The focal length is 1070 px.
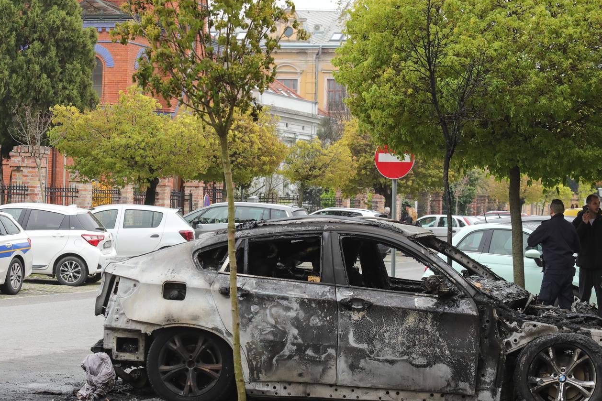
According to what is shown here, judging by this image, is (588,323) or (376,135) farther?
(376,135)

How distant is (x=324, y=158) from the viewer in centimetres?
4810

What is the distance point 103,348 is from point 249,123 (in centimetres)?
3545

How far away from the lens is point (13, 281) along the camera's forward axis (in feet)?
67.7

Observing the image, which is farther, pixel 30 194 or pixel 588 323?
pixel 30 194

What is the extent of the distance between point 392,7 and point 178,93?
7.92 metres

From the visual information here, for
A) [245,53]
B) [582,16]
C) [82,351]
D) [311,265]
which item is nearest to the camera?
[245,53]

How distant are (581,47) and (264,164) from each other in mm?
30077

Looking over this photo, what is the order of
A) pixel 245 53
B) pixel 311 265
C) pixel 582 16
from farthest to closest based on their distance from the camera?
pixel 582 16
pixel 311 265
pixel 245 53

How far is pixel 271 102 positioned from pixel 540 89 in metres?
48.5

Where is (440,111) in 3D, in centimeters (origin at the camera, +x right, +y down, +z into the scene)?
(180, -115, 1391)

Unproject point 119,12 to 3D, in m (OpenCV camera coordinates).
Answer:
(-8.44, -8.76, 49.83)

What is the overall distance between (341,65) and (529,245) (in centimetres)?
495

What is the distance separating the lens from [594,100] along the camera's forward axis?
1533 centimetres

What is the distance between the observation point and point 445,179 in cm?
1225

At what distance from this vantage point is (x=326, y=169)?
159 ft

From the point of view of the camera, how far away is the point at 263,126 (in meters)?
44.9

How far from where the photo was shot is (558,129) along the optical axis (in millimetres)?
15623

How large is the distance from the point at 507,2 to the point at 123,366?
29.1ft

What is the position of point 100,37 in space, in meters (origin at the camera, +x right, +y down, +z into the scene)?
(-9.64, -7.85, 51.42)

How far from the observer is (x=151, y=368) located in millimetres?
9009

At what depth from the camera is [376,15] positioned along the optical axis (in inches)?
592
